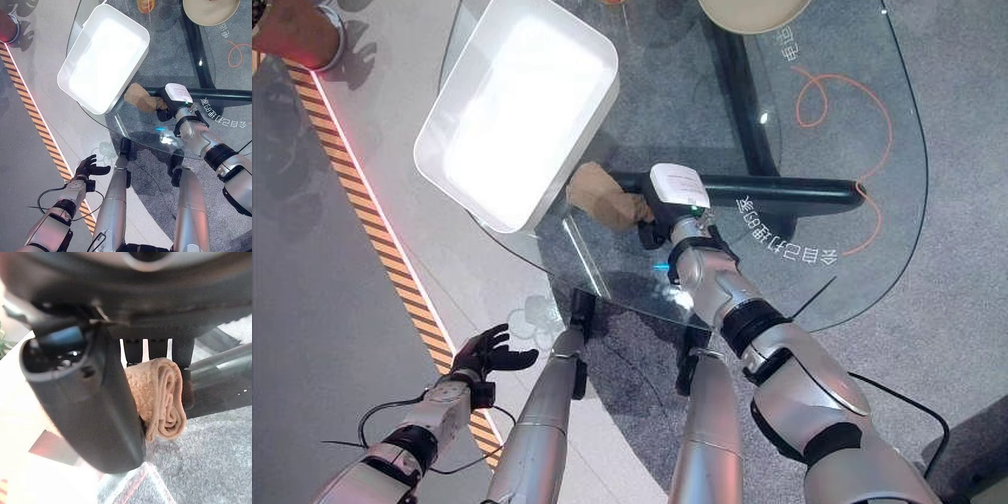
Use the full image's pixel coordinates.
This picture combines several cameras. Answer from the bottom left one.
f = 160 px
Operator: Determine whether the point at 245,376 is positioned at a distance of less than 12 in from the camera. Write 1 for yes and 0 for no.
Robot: 1
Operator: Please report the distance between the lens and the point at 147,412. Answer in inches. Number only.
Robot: 3.4
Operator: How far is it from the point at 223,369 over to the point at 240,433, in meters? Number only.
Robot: 0.349
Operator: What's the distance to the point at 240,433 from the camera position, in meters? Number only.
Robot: 0.394
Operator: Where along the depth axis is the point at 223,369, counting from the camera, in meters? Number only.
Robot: 0.159
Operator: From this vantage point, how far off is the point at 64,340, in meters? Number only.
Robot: 0.056
